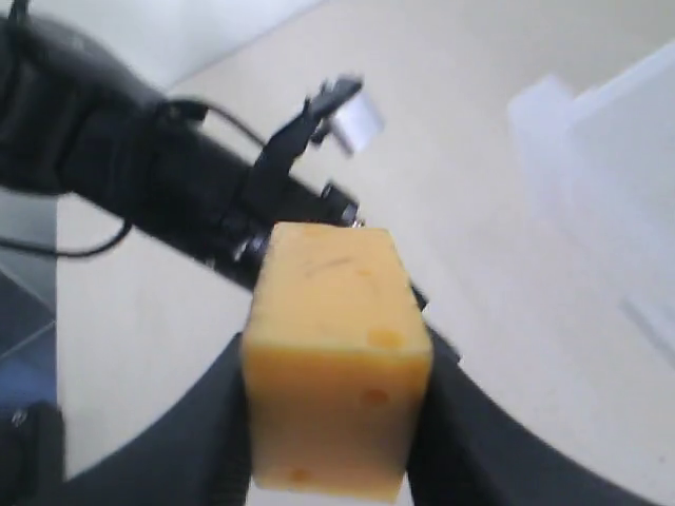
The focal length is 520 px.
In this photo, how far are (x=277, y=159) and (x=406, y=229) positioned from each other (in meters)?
0.218

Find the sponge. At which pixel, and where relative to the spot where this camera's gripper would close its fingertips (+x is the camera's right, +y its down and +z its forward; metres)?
(335,348), offset (0.001, -0.011, -0.028)

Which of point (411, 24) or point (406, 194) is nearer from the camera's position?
point (406, 194)

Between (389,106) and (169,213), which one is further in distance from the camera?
(389,106)

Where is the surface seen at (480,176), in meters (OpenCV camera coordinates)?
(0.130, -0.049, 0.467)

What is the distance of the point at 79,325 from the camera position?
0.495 m

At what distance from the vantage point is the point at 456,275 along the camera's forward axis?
41.0 cm

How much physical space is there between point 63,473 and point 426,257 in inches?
12.72

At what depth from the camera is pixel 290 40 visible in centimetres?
73.7

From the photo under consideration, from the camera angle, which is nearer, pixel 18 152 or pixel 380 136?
pixel 18 152

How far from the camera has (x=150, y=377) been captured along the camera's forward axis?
17.04 inches

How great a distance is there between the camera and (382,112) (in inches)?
22.46

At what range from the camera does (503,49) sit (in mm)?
577

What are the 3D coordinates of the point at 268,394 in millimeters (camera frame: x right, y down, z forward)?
(-12, 30, 95)

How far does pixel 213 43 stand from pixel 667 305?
0.633 m

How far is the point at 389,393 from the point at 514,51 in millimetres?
559

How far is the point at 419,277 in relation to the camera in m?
0.420

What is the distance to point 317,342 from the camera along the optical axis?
0.305 feet
